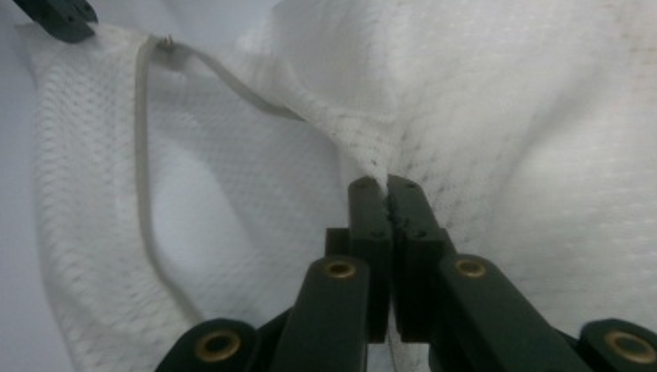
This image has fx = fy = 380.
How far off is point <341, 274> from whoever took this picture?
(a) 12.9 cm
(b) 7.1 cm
b
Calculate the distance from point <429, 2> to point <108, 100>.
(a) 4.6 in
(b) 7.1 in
b
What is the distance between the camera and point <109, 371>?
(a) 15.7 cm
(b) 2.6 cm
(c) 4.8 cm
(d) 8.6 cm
a
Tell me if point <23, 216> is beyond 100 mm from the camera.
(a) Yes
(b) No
a
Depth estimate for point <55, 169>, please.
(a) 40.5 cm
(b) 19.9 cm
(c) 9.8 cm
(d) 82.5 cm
b
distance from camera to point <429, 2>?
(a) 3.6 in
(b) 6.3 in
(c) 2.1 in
b
